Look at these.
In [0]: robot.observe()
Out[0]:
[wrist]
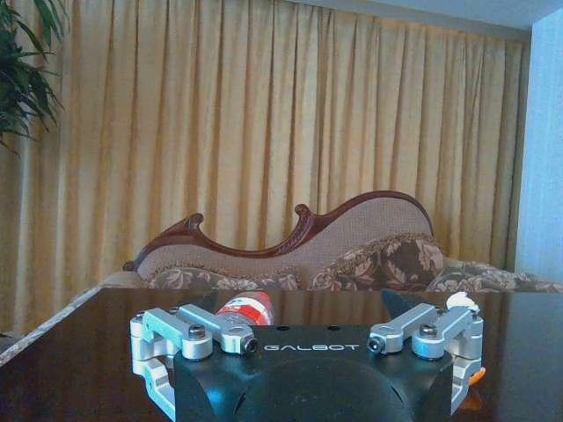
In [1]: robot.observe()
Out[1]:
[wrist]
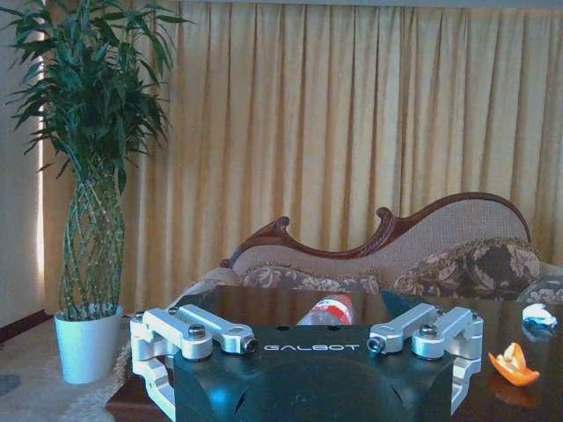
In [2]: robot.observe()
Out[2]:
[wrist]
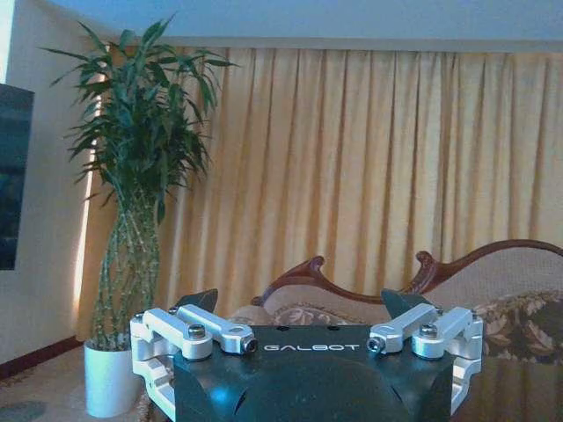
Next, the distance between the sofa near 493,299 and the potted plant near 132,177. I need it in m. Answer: about 1.93 m
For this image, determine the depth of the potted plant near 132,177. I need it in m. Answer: about 1.84 m
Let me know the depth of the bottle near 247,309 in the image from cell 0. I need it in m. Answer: about 0.37 m
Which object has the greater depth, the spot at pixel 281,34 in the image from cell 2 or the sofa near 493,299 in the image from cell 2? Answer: the spot at pixel 281,34 in the image from cell 2
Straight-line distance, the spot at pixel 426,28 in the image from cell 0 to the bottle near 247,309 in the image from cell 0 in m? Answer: about 2.90 m
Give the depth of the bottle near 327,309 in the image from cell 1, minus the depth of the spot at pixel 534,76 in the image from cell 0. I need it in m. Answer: -1.77 m
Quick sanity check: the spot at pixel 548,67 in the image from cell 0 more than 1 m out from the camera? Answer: yes
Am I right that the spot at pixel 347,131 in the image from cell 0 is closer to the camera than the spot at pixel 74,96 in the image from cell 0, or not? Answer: no
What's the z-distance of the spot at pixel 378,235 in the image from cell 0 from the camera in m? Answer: about 1.88 m
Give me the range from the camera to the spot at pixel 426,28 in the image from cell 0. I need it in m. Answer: about 2.58 m
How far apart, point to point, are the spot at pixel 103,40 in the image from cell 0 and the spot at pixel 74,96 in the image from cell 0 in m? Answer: about 0.39 m
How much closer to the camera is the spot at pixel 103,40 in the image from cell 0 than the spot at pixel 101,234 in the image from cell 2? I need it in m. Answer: 0.46 m
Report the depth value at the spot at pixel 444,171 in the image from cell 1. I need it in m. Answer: about 2.45 m
